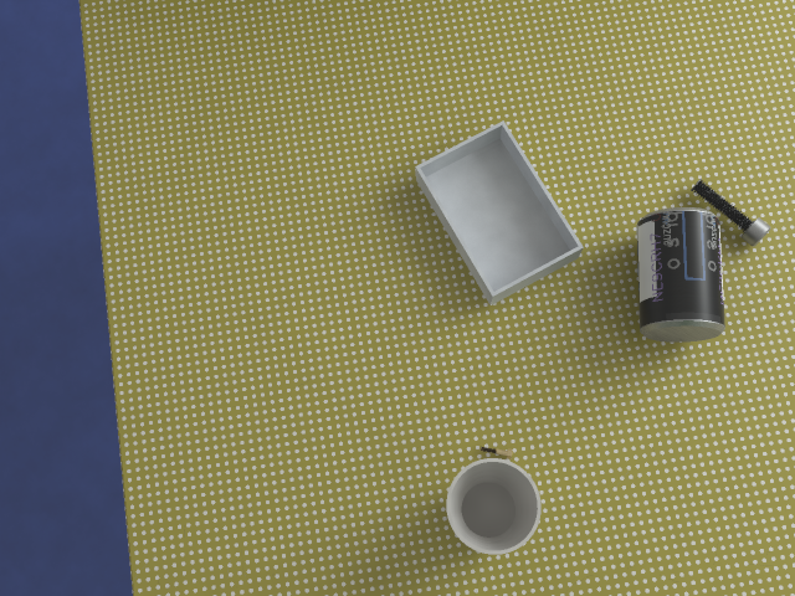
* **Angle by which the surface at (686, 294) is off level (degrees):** 7
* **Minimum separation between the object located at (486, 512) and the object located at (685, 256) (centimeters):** 17.5
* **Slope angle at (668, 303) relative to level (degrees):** 30
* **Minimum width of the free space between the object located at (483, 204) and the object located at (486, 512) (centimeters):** 15.7
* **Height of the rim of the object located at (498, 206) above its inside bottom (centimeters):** 3.1
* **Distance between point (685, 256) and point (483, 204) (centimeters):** 20.1
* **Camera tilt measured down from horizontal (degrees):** 75
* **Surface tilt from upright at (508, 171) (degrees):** 90
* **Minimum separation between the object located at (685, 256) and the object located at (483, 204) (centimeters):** 5.0
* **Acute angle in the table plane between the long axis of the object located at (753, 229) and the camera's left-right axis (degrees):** 43
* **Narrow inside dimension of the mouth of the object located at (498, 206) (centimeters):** 9.1
